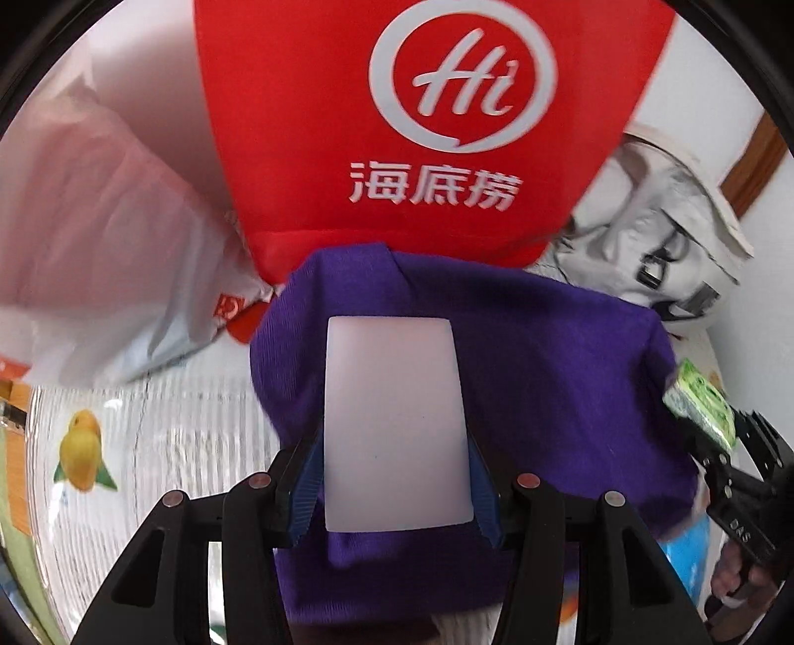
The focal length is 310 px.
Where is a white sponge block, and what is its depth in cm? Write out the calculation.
Position in the image: (394, 422)
Opposite edges: (323, 425), (465, 422)
Size in the image = √((465 − 323)² + (425 − 422)²) = 142 px
True size ≈ 4.9 cm
Depth = focal length × true size ÷ size in the image = 310 × 4.9 ÷ 142 = 10.7 cm
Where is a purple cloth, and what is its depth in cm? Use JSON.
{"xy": [546, 367], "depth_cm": 21.0}
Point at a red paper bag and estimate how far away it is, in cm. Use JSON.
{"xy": [422, 124], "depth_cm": 11.3}
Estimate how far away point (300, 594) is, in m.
0.103
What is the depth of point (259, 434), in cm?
16.7
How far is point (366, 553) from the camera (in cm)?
13.9
